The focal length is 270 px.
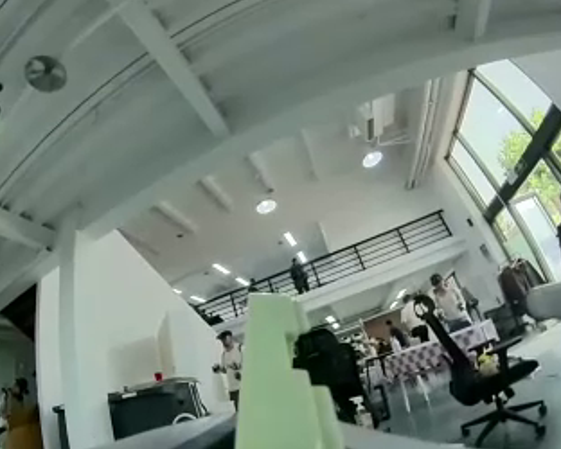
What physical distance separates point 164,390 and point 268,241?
229.38 inches

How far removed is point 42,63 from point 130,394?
190.1cm

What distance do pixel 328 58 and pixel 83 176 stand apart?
1.899 meters

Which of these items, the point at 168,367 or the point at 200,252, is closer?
the point at 168,367

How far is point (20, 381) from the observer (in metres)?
2.194

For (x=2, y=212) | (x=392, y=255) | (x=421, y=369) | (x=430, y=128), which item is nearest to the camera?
(x=2, y=212)

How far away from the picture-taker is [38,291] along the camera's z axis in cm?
206.7

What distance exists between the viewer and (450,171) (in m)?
5.960

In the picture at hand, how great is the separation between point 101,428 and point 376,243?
6546 mm

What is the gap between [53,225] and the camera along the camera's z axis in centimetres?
198.5

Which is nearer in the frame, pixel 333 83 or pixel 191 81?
pixel 191 81

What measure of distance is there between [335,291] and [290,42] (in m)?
5.619

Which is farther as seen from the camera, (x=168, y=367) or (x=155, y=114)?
(x=168, y=367)

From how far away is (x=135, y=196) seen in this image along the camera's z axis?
1.800m

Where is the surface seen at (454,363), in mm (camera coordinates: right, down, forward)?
(1160, 853, 1480)

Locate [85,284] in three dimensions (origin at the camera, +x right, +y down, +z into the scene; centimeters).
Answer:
(-147.2, 41.2, 169.9)

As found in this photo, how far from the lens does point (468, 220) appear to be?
561.1 centimetres

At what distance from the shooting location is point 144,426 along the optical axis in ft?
4.288

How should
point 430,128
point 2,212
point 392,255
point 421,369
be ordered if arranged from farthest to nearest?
point 392,255, point 430,128, point 421,369, point 2,212

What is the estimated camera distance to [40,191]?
1.665 meters

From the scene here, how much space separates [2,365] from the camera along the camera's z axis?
256.4 cm

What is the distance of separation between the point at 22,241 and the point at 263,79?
89.63 inches

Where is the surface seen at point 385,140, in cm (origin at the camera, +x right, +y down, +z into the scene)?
(238.1, -193.1, 607.7)
